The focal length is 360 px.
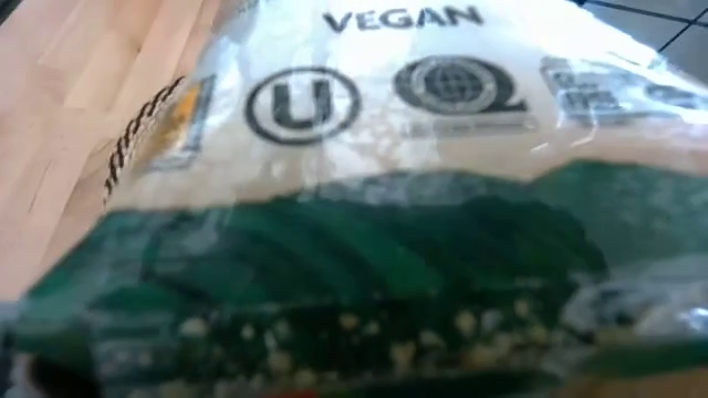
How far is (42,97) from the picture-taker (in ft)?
1.194

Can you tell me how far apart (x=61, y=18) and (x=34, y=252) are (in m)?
0.308

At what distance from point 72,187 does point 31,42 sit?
0.690 ft

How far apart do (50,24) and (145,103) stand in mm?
168

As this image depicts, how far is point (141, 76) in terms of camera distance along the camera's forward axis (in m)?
0.404

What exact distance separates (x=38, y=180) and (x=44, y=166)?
1.6cm

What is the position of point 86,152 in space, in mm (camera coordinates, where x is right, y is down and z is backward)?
(-253, -47, -341)

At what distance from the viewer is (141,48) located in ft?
1.401

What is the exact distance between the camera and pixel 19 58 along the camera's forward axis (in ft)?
1.260

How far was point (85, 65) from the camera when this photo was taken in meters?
0.397

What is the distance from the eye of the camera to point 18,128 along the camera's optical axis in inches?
13.37

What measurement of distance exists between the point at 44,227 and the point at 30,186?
0.046 metres

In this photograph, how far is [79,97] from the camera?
37.3 cm

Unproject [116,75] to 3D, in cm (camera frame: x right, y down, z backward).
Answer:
(-26.1, -13.9, -39.8)

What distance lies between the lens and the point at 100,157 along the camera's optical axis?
0.340m

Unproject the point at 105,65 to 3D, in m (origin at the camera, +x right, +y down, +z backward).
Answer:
(-0.277, -0.152, -0.402)

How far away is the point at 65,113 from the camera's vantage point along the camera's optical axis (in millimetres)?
359
